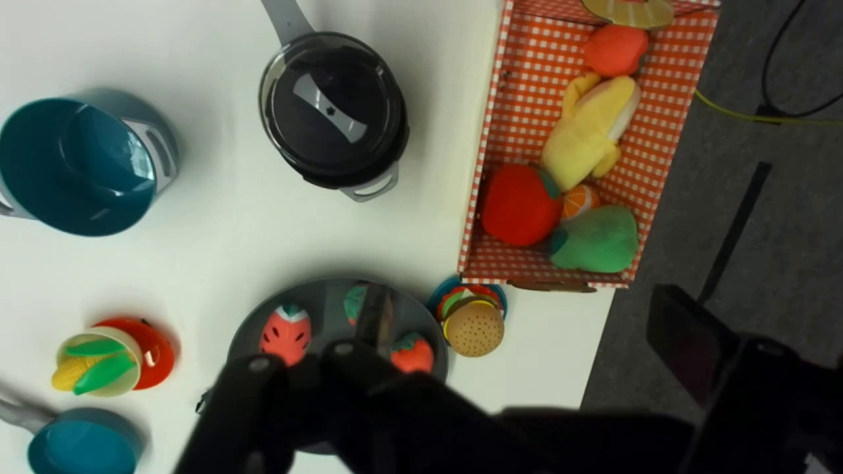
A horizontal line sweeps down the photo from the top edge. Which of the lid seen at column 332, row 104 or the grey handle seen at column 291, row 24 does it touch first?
the grey handle
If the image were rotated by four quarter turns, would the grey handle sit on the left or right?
left
